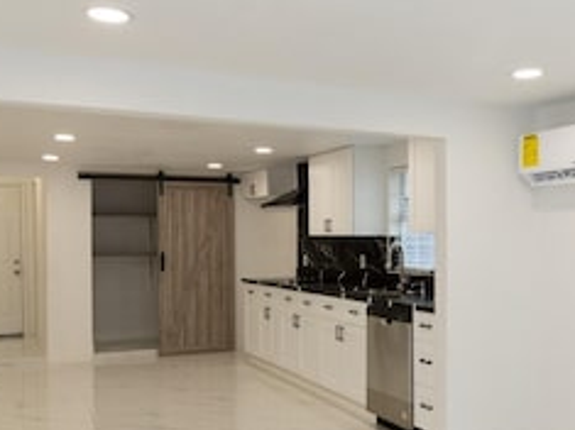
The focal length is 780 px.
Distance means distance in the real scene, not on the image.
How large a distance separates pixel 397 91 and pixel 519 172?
3.26 ft

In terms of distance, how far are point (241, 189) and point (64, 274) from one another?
7.26ft

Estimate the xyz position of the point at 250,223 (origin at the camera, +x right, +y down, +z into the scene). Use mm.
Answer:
(-412, 118, 9391)

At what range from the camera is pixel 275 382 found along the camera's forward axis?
24.7ft

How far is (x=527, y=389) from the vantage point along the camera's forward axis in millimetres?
4867

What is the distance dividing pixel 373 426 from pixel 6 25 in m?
3.77

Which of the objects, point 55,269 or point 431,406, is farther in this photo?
point 55,269

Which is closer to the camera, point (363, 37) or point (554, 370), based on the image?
point (363, 37)

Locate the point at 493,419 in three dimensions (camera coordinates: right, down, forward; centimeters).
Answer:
(132, 130, 478)

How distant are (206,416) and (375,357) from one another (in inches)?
56.9

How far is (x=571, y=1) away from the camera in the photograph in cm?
281

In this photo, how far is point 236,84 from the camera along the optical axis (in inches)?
161

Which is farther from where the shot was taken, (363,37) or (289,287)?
(289,287)

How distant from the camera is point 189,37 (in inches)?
134

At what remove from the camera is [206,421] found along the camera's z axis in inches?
233

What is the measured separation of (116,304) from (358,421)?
16.4ft

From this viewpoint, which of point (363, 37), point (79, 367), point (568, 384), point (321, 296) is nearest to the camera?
point (363, 37)

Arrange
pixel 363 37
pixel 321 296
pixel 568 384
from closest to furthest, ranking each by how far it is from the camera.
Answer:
pixel 363 37 < pixel 568 384 < pixel 321 296

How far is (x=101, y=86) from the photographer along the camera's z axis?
12.5 feet

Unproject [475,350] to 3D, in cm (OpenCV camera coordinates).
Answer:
(120, 86, 478)

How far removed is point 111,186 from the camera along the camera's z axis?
9.80m

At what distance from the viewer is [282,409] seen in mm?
6330

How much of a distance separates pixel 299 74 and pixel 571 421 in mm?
2657
